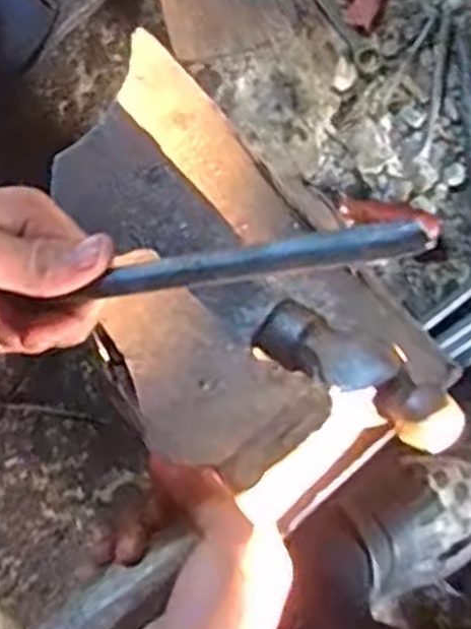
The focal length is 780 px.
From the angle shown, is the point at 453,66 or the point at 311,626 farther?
the point at 453,66

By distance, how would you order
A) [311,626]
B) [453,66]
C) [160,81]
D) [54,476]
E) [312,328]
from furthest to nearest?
1. [453,66]
2. [54,476]
3. [311,626]
4. [160,81]
5. [312,328]

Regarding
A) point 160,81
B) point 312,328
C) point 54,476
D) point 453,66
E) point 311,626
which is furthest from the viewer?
point 453,66

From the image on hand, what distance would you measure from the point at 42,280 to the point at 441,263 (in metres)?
0.558

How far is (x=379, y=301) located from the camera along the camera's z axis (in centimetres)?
52.0

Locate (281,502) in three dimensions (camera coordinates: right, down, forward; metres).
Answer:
(0.020, 0.091, 0.427)

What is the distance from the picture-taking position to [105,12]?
2.412 feet

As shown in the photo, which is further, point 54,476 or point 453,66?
point 453,66

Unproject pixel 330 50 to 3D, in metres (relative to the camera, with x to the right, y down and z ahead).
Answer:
(0.096, -0.265, 0.772)

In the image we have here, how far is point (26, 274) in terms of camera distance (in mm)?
290

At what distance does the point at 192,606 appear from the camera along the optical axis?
36.9cm

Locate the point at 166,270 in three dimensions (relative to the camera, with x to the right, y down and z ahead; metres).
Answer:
(-0.025, -0.016, 0.284)

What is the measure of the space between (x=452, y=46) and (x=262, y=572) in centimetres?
59.0

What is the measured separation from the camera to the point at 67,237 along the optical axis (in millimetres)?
303

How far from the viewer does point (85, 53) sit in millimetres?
730

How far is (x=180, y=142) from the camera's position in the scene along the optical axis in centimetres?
51.3

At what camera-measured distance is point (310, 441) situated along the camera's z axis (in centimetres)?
43.2

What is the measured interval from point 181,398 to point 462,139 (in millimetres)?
446

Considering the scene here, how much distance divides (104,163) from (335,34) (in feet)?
1.227

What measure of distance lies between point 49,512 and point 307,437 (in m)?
0.358

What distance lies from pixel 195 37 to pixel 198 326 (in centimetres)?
36.9

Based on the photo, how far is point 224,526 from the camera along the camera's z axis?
379 mm
